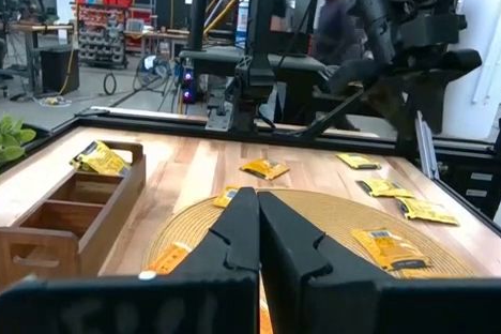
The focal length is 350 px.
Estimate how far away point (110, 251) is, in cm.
40.5
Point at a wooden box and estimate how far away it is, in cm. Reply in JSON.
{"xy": [56, 244], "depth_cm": 30.2}
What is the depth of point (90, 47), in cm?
443.5
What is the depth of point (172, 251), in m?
0.376
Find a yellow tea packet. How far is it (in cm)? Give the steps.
Location: (264, 168)
Endpoints: (245, 164), (282, 173)
Size in the image = √((282 − 245)² + (173 − 164)²) = 38 px
Actual size ≈ 7.1 cm
Depth = focal length × actual size / size in the image = 350 × 7.1 / 38 = 65.4 cm
